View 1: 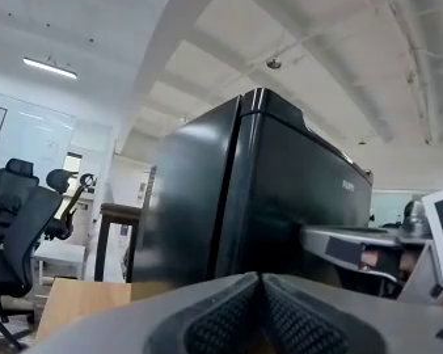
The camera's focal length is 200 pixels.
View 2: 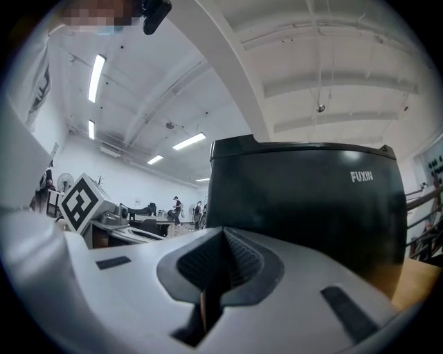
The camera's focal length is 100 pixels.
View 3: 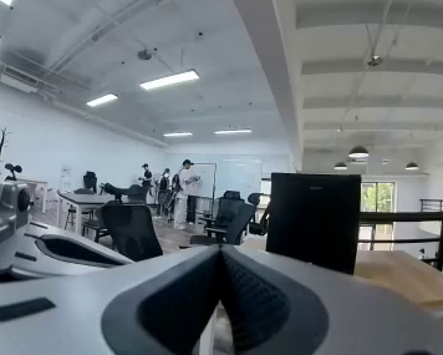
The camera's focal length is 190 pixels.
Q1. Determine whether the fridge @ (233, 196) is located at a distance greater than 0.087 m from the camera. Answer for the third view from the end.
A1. Yes

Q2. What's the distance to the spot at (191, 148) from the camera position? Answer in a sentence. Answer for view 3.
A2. The range from the camera to the spot at (191, 148) is 6.87 m.

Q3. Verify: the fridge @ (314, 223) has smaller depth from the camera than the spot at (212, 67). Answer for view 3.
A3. Yes

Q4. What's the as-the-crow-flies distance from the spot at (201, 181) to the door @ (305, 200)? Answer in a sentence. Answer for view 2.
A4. A string stretched from the spot at (201, 181) to the door @ (305, 200) would measure 6.81 m.

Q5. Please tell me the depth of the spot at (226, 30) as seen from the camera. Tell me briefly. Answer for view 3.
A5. The camera depth at the spot at (226, 30) is 2.69 m.

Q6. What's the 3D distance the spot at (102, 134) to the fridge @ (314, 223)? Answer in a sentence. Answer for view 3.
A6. The distance separating the spot at (102, 134) and the fridge @ (314, 223) is roughly 7.02 m.

